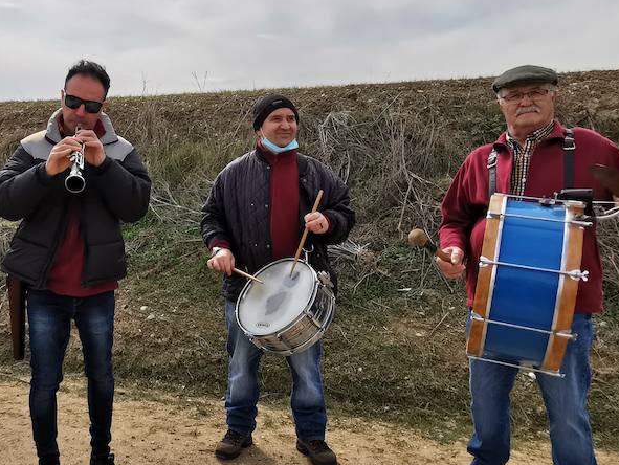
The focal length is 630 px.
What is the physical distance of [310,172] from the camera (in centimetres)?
390

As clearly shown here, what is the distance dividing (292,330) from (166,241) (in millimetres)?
4044

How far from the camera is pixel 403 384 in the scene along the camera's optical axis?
523 cm

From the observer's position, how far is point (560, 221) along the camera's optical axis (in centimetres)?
313

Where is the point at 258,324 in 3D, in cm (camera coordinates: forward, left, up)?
(349, 31, -50)

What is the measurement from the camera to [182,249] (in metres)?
6.85

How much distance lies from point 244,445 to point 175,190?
4.87 meters

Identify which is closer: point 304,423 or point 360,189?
point 304,423

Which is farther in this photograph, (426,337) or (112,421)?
(426,337)

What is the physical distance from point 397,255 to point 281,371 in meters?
2.15

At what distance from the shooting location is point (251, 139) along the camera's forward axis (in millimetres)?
9031

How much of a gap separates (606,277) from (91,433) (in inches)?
192

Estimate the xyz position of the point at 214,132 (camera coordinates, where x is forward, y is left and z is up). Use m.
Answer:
(9.47, 1.49, 1.52)

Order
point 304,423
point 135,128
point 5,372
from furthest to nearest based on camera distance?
point 135,128, point 5,372, point 304,423

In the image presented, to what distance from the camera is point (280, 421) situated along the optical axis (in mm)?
4537

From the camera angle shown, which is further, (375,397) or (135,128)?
(135,128)

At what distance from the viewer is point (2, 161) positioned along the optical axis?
9.00m

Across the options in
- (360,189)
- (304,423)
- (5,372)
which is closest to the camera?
(304,423)

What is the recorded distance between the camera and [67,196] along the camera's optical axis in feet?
10.2

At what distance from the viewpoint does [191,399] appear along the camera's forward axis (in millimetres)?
4837

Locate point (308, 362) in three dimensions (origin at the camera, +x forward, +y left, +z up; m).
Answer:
(3.96, 0.04, -0.80)

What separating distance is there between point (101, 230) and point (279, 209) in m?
1.12

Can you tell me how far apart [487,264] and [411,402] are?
2.25 meters
